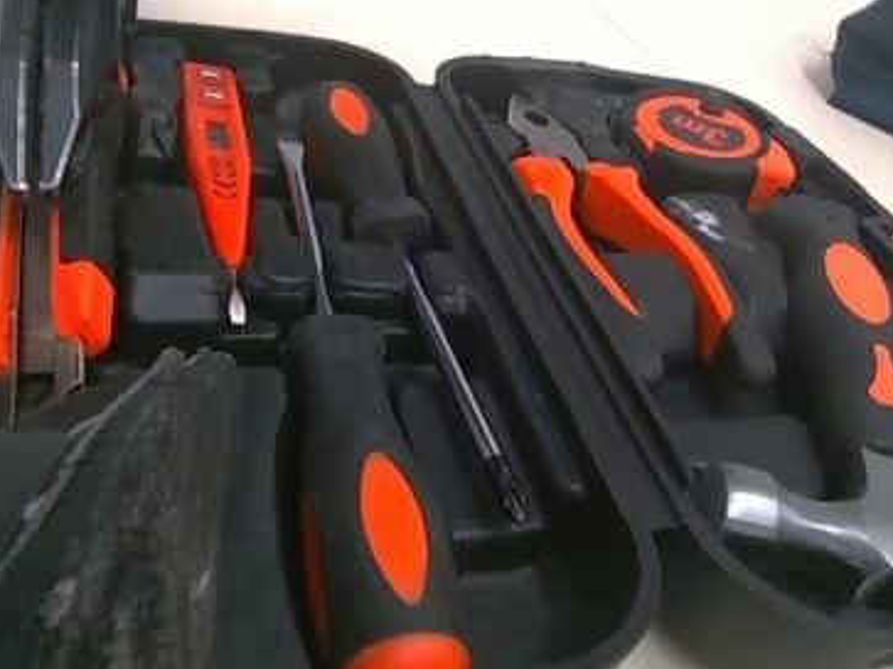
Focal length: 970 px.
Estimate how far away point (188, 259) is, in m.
0.23
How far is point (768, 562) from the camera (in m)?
0.20
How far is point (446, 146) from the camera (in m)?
0.29
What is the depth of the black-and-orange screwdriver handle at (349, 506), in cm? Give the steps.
Physical size ~ 2.3 cm
Edge pixels: (304, 514), (428, 493)
Apparent size = sqrt((428 - 304)**2 + (514 - 493)**2) = 126 px
Distance from the camera = focal length * physical size / apparent size = 970 * 2.3 / 126 = 17.7 cm
